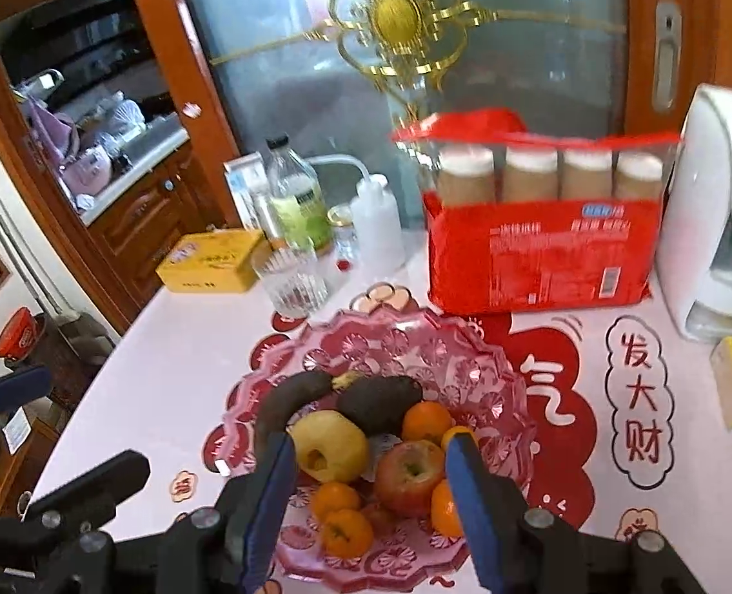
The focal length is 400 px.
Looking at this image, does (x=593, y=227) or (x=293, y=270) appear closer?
(x=593, y=227)

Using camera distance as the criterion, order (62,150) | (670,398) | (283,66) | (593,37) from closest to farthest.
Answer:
1. (670,398)
2. (593,37)
3. (283,66)
4. (62,150)

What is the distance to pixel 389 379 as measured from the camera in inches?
14.33

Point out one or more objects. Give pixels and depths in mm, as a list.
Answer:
- pink scalloped plate [421,346]: 391 mm

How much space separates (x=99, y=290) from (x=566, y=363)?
134.5 centimetres

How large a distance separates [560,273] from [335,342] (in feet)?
0.849

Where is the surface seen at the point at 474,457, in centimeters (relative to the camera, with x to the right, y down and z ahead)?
(3.0, 4.3, 9.9)

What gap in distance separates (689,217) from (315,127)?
530 millimetres

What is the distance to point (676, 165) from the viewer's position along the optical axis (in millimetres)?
345

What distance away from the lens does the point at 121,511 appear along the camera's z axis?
34.7 centimetres

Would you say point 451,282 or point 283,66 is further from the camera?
point 283,66

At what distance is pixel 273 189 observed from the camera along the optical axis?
54.3 cm

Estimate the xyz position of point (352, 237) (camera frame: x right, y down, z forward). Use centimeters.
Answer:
(-2.0, -8.7, 56.9)

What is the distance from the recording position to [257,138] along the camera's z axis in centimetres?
61.3

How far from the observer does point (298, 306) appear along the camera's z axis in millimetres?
522

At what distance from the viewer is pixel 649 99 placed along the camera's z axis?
0.362 meters

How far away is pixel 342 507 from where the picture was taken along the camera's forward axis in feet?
0.924

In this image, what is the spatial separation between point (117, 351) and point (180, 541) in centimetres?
62.1
